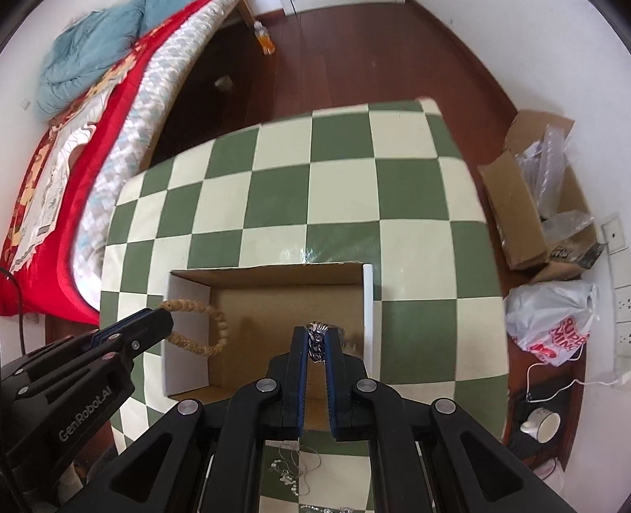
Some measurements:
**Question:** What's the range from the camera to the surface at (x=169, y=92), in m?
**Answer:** 0.541

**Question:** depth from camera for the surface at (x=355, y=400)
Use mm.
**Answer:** 70

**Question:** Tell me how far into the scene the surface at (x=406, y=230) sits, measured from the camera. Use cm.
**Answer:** 24.7

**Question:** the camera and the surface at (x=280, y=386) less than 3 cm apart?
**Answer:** No.

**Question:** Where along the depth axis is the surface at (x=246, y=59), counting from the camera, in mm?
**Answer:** 1154

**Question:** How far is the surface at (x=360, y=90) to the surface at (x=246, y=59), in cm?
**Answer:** 81.3

